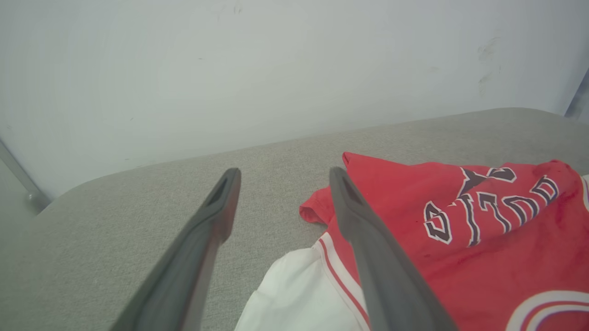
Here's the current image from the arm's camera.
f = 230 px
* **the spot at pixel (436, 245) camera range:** 20.1 centimeters
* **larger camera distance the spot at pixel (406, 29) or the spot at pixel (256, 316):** the spot at pixel (406, 29)
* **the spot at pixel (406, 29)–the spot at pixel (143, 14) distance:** 63.2 centimeters
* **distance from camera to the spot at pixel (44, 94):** 49.5 centimeters
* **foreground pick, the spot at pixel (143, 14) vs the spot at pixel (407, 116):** the spot at pixel (143, 14)
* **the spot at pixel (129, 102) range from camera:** 54.4 centimeters
